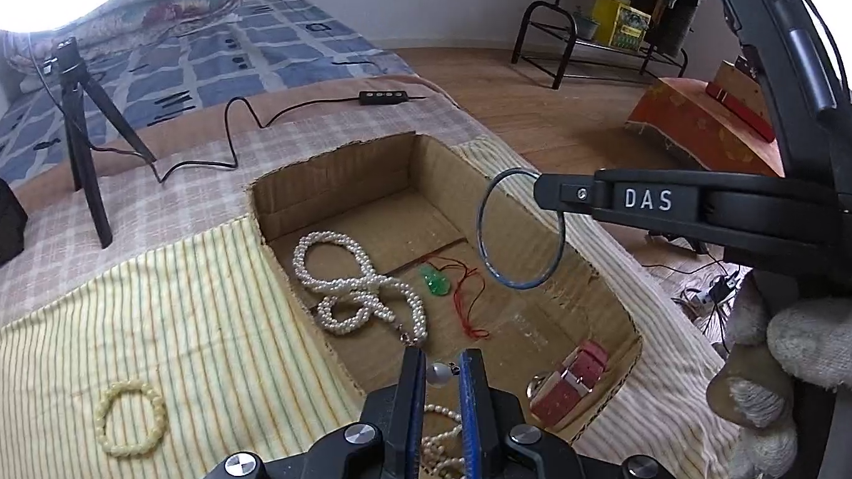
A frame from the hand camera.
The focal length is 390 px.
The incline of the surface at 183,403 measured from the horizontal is 0 degrees.
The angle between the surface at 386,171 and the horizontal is 78 degrees.
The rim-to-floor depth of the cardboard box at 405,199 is 5.5 cm.
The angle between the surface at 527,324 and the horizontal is 1 degree.
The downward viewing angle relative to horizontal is 45 degrees.
